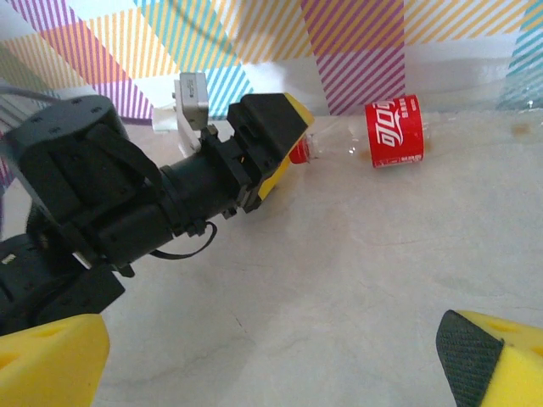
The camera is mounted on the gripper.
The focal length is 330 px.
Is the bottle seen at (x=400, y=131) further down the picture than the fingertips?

no

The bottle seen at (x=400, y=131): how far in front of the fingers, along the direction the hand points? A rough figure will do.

9in

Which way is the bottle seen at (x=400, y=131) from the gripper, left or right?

right

